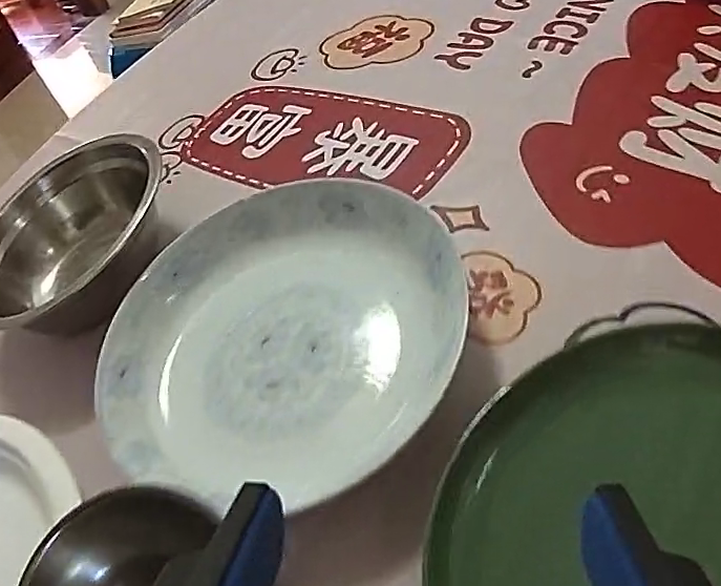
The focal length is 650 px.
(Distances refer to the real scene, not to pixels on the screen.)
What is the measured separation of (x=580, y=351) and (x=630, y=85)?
209 millimetres

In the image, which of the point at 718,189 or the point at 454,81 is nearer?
the point at 718,189

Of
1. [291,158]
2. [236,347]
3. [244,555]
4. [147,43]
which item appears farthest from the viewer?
[147,43]

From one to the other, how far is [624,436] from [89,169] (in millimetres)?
362

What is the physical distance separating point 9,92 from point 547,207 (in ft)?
11.633

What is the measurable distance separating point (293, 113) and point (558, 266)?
23.0 cm

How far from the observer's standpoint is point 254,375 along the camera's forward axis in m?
0.299

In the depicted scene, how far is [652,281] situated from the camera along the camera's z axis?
265 millimetres

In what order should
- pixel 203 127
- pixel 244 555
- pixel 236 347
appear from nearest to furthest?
pixel 244 555 < pixel 236 347 < pixel 203 127

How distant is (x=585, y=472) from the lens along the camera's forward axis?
0.214m

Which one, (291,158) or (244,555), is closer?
(244,555)

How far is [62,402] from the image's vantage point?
0.329 metres

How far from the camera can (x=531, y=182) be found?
12.80 inches

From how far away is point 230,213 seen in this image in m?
0.333

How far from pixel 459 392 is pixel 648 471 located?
3.36 inches

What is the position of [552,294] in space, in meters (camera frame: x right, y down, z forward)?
(0.085, 0.000, 0.277)

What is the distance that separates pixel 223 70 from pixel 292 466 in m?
0.371

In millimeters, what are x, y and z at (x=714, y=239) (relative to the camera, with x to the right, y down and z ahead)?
(165, -27, 269)

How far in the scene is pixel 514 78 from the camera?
38.7 cm

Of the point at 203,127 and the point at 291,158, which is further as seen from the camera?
the point at 203,127

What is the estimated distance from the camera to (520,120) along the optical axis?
1.176 feet

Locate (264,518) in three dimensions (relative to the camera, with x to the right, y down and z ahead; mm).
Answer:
(-17, 38, 104)

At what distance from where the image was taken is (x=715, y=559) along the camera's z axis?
17.9 cm
